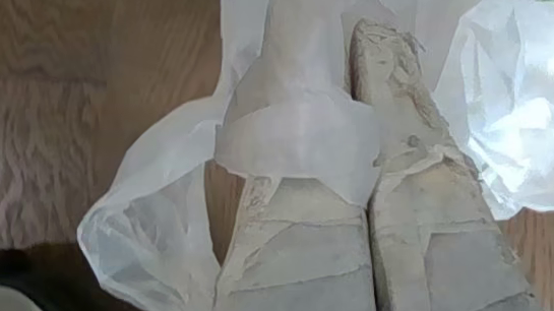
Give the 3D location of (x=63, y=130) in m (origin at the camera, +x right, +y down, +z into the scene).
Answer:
(-0.239, -0.029, 0.739)

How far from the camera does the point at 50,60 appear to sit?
2.441ft

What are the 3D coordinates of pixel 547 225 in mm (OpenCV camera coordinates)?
(290, 74, 713)

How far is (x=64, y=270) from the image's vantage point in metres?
0.734

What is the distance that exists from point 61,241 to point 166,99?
0.627 feet

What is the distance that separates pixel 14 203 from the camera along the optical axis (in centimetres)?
74.0

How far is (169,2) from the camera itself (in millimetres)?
737

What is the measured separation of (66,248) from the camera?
73.6 cm

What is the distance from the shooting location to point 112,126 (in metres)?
0.735

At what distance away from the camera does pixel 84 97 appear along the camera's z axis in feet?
2.425

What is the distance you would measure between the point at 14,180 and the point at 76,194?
0.073 m

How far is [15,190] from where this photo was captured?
2.430ft

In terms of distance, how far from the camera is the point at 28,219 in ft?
2.421

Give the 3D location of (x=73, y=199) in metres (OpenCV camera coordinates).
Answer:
(-0.224, 0.047, 0.735)
